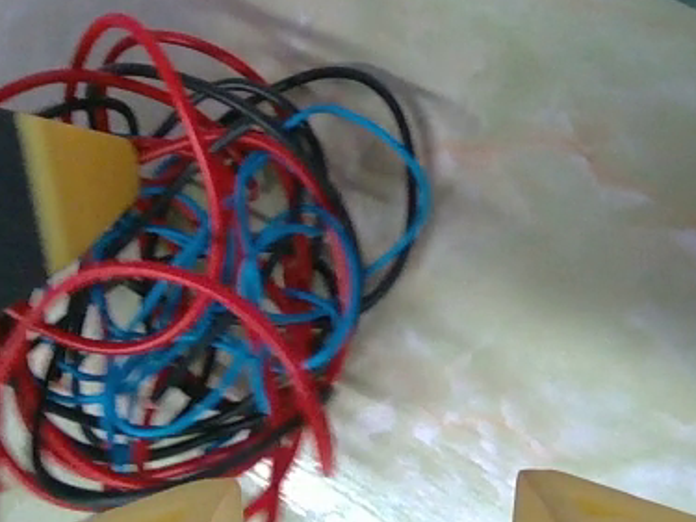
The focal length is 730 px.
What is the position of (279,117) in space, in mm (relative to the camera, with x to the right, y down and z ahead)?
(-18, -37, 188)

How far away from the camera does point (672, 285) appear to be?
167 mm

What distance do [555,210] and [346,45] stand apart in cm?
7.4

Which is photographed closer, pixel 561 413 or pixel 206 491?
pixel 206 491

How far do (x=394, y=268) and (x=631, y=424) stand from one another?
68mm

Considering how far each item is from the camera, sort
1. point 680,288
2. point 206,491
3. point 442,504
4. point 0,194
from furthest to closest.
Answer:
1. point 442,504
2. point 680,288
3. point 0,194
4. point 206,491

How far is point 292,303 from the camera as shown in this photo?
0.19 metres

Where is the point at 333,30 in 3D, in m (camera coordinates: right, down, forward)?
(-0.004, -0.065, 0.202)

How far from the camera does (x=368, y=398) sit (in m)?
0.20

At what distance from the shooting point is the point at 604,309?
17.3cm

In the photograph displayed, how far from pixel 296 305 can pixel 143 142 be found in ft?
0.19

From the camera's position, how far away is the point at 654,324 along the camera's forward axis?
16.8 centimetres

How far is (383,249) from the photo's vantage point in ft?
0.64

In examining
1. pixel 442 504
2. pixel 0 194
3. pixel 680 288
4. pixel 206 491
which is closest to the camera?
pixel 206 491

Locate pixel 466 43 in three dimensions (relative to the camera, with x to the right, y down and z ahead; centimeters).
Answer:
(3.1, -5.7, 18.7)

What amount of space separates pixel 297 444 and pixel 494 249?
7.3 cm

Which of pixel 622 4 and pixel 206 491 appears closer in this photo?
pixel 206 491

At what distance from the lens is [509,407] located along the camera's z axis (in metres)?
0.18

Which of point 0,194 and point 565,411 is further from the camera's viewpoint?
point 565,411

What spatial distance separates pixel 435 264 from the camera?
7.43 inches

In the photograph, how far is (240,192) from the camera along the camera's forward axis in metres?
0.18

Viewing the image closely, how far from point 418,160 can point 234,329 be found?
67 millimetres

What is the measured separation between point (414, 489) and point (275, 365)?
48mm
